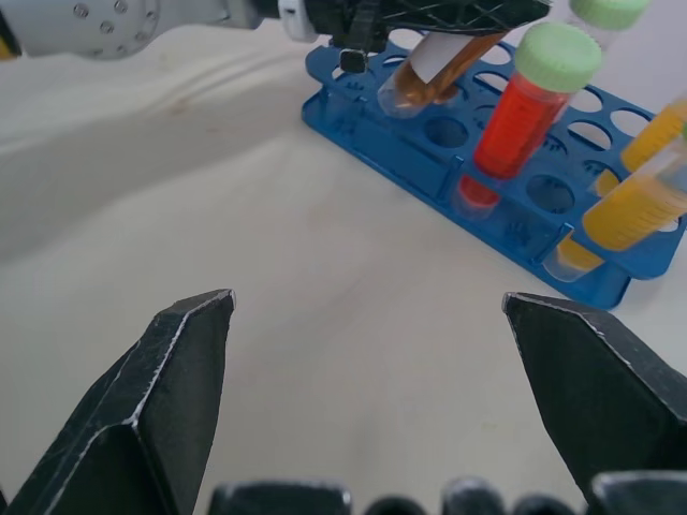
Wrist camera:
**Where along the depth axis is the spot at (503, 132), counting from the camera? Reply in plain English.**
The distance from the camera to the spot at (503, 132) comes out to 9 inches.

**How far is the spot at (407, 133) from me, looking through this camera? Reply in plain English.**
Measured from the camera, the spot at (407, 133) is 10 inches away.

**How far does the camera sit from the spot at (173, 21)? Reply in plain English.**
Along the camera's viewing axis, the spot at (173, 21) is 9 inches out.

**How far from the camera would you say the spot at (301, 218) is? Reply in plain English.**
The spot at (301, 218) lies at roughly 11 inches from the camera.

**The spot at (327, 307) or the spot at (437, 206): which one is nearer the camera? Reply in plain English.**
Of the spot at (327, 307) and the spot at (437, 206), nearest the camera position is the spot at (327, 307).

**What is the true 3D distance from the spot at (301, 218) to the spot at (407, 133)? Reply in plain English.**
The distance separating the spot at (301, 218) and the spot at (407, 133) is roughly 3 inches.

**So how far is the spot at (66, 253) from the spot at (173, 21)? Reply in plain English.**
The distance separating the spot at (66, 253) and the spot at (173, 21) is roughly 6 inches.

